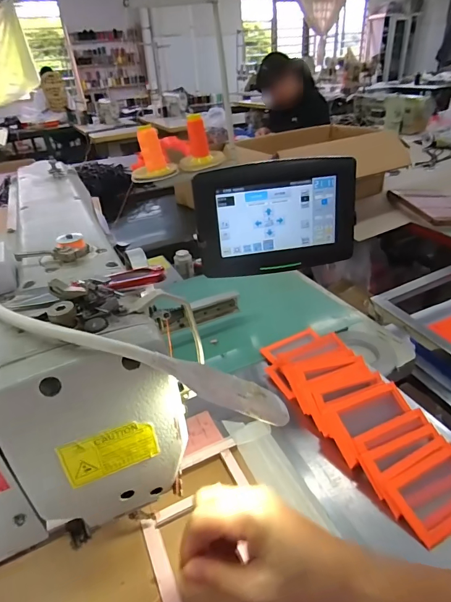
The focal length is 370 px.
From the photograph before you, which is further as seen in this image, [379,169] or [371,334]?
[379,169]

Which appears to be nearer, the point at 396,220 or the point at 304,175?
the point at 304,175

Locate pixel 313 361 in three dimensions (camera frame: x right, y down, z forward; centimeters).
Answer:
(12.4, 8.5, 52.7)

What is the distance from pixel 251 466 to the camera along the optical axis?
1.447ft

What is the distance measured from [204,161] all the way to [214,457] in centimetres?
75.6

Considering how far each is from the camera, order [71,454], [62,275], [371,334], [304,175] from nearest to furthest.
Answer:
[71,454] < [62,275] < [304,175] < [371,334]

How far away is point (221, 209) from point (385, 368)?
463mm

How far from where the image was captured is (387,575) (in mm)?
252

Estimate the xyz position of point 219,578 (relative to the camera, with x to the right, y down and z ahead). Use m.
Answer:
(-0.004, 0.187, 0.252)

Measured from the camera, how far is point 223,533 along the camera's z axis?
25.7 centimetres

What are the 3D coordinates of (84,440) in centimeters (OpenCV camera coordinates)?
(-9.1, 9.0, 24.1)

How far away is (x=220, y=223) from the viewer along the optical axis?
1.533 ft

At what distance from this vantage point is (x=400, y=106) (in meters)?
2.059

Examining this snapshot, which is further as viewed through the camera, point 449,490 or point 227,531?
point 449,490

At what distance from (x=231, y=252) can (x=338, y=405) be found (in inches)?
9.09

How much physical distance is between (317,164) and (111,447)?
1.247ft

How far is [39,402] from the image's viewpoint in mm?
219

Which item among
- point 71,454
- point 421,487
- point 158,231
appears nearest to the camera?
point 71,454

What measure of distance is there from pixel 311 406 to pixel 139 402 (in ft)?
0.969

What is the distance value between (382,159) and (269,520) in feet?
4.139

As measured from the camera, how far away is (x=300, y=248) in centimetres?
49.5

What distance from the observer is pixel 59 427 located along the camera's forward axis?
0.231 meters

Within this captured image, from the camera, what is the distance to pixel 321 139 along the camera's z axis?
142.1cm
